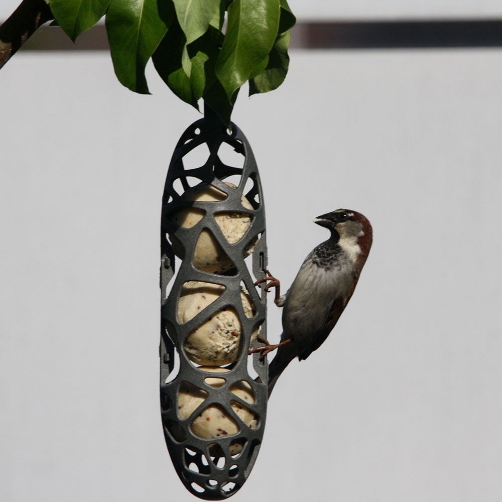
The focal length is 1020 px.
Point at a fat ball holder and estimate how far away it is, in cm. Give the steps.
Pixel: (180, 440)
Edges: (208, 108), (214, 497)
Apparent size = √((214 - 208)² + (497 - 108)²) = 389 px
Actual size ≈ 26.6 cm
Depth = focal length · actual size / apparent size = 1020 · 26.6 / 389 = 69.7 cm
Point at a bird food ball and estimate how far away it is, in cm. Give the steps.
Pixel: (206, 239)
Edges: (208, 184), (215, 272)
Apparent size = √((215 - 208)² + (272 - 184)²) = 88 px
Actual size ≈ 6.0 cm
Depth = focal length · actual size / apparent size = 1020 · 6.0 / 88 = 69.5 cm
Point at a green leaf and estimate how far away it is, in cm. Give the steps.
Pixel: (173, 64)
Edges: (172, 21), (185, 102)
Apparent size = √((185 - 172)² + (102 - 21)²) = 82 px
Actual size ≈ 5.0 cm
Depth = focal length · actual size / apparent size = 1020 · 5.0 / 82 = 62.2 cm
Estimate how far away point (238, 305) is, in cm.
69.0
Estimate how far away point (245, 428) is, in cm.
69.8
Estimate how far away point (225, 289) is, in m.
0.691
